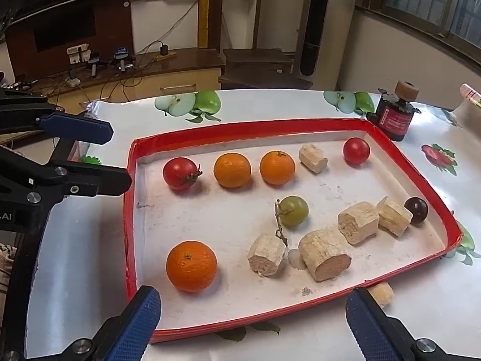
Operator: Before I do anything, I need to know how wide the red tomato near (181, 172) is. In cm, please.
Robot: 3.1 centimeters
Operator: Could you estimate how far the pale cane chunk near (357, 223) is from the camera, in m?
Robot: 0.220 meters
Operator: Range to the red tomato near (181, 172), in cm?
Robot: 24.1 centimeters
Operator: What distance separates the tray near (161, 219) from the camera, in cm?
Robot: 23.7 centimeters
